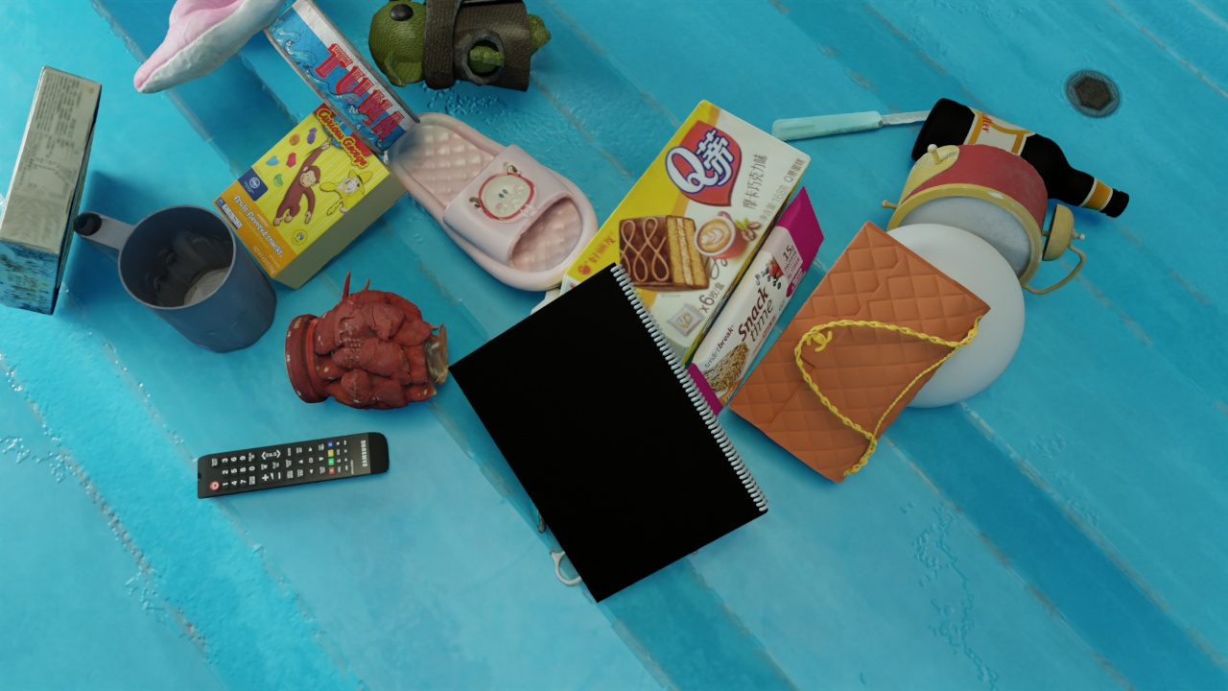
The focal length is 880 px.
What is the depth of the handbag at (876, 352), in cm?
66.1
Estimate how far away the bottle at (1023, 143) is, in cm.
77.4
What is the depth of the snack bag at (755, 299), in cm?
72.1
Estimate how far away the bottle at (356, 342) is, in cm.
68.5
